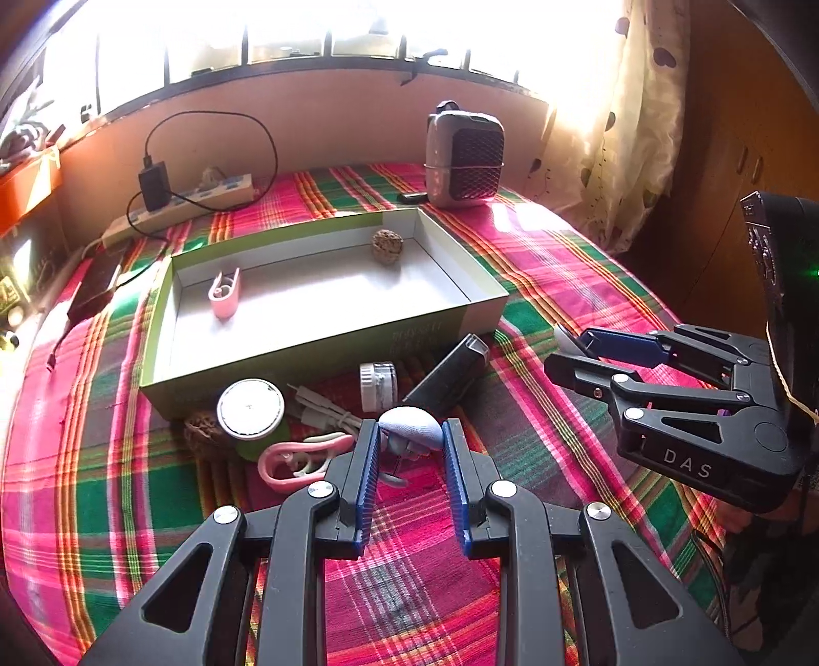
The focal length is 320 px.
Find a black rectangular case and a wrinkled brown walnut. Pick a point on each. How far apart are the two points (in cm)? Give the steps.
Black rectangular case: at (451, 377), depth ≈ 16.8 cm
Wrinkled brown walnut: at (388, 246), depth ≈ 25.8 cm
Offset across the image ≈ 10.9 cm
Depth offset = 25.8 − 16.8 = 9.0 cm
Total distance = √(offset across the image² + depth offset²) = √(10.9² + 9.0²) = 14.1 cm
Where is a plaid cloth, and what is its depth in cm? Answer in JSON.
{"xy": [563, 267], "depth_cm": 32.0}
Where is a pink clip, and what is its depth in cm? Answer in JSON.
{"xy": [224, 293], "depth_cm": 22.0}
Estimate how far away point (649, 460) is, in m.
0.085
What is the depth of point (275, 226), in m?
0.318
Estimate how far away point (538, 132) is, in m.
0.600
